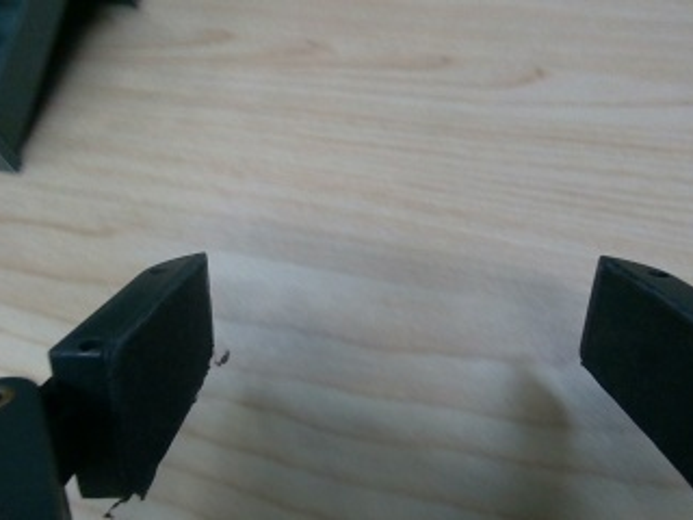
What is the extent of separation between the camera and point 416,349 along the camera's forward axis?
11.5 centimetres

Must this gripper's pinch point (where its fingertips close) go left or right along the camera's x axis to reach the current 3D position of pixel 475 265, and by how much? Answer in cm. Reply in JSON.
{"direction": "right", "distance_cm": 2.5}

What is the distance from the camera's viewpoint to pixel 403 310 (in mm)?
120

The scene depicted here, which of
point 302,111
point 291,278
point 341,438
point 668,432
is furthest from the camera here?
point 302,111

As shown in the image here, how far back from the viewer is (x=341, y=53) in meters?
0.174

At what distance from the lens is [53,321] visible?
0.399 feet

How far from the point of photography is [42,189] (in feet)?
0.475

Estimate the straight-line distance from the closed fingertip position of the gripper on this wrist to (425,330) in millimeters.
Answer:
16

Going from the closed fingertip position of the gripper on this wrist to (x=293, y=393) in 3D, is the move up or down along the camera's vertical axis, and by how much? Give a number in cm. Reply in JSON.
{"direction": "down", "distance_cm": 2.5}

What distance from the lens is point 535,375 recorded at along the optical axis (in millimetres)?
111

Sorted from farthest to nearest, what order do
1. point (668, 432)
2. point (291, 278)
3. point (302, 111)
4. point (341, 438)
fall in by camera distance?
point (302, 111), point (291, 278), point (341, 438), point (668, 432)

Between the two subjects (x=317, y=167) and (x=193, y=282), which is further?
(x=317, y=167)

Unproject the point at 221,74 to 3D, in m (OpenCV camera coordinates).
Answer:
(-0.045, -0.067, 0.170)

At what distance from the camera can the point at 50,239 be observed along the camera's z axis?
135 millimetres

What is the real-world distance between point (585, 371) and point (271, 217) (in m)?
0.091

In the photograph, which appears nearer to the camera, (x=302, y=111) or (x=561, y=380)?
(x=561, y=380)

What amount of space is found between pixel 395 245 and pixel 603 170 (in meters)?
0.069

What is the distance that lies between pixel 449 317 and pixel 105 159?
0.386 ft

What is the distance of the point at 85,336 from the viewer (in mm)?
64

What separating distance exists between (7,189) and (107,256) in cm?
4.6

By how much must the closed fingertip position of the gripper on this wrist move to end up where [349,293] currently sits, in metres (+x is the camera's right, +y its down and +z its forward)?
(-0.009, 0.002, 0.011)

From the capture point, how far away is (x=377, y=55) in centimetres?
17.3

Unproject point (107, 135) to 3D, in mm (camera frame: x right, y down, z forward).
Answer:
(-79, -41, 156)

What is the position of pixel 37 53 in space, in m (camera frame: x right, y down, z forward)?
(-0.100, -0.067, 0.152)

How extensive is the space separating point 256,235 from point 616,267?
89 millimetres

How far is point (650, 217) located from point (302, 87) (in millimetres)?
118

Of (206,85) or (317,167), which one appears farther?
(206,85)
